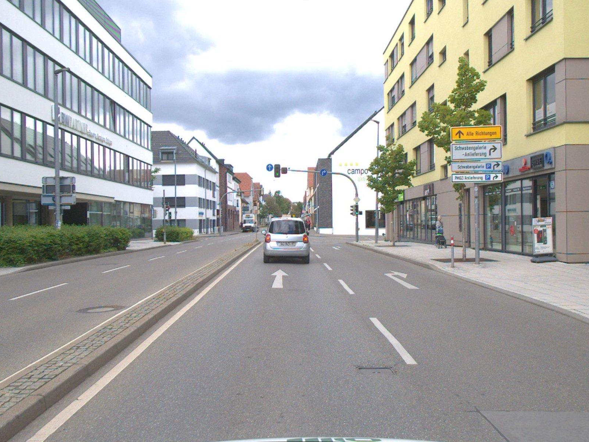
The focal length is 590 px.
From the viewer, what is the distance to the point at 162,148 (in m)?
79.6

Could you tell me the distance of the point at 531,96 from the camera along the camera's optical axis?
68.9 ft

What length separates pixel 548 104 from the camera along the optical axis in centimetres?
2027

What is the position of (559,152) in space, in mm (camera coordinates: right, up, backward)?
(8463, 2079, -18842)

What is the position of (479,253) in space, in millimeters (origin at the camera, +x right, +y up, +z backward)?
(8489, -1412, -27125)

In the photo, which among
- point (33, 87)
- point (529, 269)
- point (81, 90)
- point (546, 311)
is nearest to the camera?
point (546, 311)

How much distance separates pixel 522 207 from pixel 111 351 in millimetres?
24013

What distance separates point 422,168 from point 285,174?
1324 centimetres

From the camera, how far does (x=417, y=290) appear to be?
1366 centimetres

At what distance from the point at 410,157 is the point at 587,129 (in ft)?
79.0

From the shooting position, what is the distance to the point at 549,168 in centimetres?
1947

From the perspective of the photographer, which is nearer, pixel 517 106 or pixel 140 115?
pixel 517 106

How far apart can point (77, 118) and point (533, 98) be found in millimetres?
28236

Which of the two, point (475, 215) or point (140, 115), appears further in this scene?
point (140, 115)

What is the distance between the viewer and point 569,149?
722 inches

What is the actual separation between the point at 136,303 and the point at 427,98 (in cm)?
3001

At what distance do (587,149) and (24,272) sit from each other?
18.8 meters

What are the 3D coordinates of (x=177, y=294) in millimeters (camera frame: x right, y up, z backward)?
(-2195, -1320, -11186)

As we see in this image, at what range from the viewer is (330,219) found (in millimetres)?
78459

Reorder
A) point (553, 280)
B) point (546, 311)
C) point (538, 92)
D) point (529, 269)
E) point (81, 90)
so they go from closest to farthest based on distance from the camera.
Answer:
1. point (546, 311)
2. point (553, 280)
3. point (529, 269)
4. point (538, 92)
5. point (81, 90)

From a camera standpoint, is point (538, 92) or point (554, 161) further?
point (538, 92)

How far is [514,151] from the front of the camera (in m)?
22.7

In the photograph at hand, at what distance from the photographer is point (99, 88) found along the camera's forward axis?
42601 millimetres
